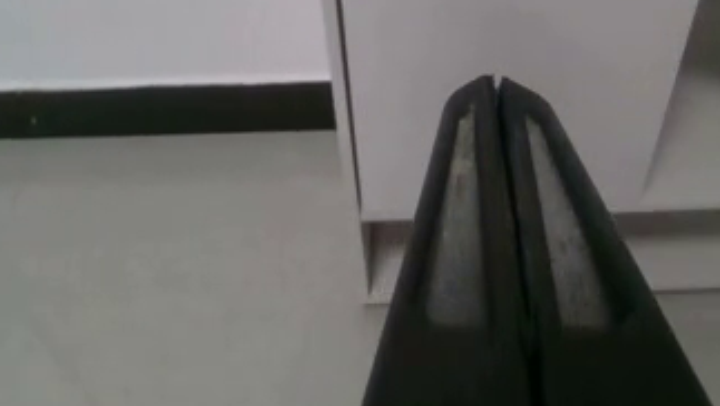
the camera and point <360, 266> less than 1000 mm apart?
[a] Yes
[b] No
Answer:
a
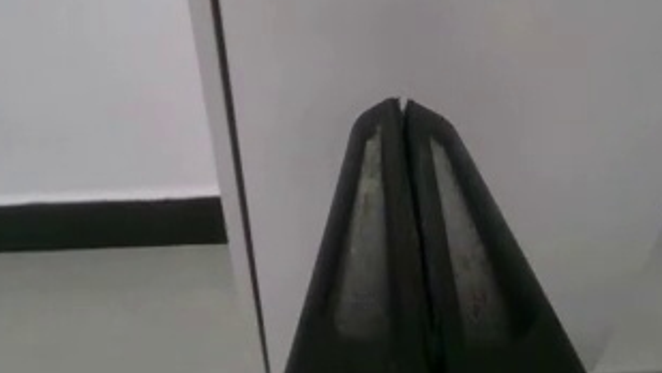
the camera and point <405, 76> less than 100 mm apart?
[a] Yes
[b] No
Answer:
b
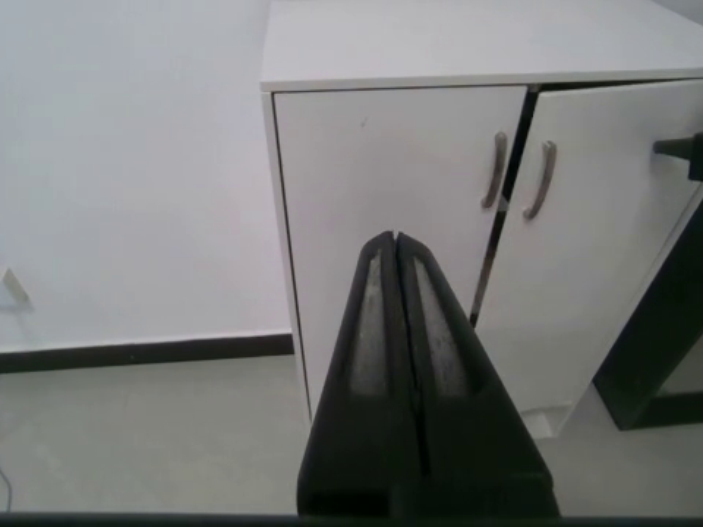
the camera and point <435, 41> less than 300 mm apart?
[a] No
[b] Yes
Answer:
a
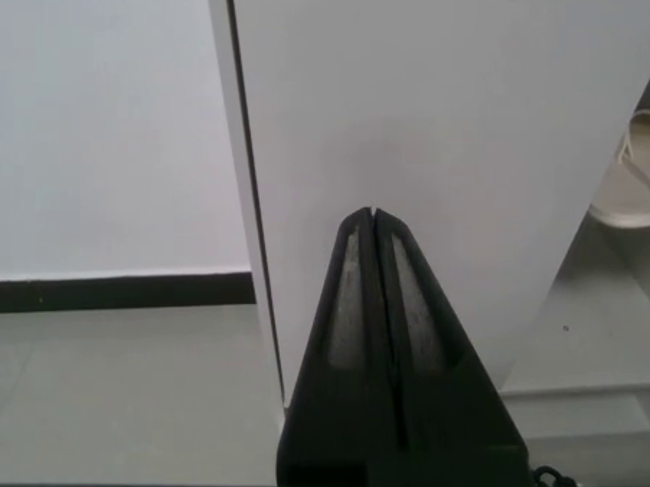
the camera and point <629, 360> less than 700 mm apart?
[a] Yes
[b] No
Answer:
a
